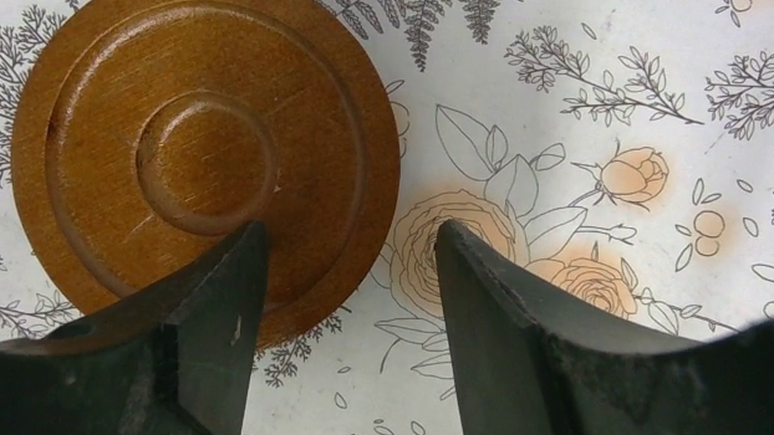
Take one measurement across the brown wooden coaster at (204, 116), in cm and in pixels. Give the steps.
True size ≈ 10.8 cm
Edge pixels: (16, 112), (397, 186)
Size in pixels = sqrt((397 - 16)^2 + (186 - 112)^2) = 388 px
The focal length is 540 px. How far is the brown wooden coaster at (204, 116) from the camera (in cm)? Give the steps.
Distance from the camera = focal length * true size / size in pixels = 540 * 10.8 / 388 = 15.0 cm
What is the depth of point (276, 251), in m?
0.153
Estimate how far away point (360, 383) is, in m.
0.162
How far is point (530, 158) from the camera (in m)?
0.157
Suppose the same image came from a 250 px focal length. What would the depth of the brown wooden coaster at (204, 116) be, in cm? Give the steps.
Distance from the camera = focal length * true size / size in pixels = 250 * 10.8 / 388 = 7.0 cm
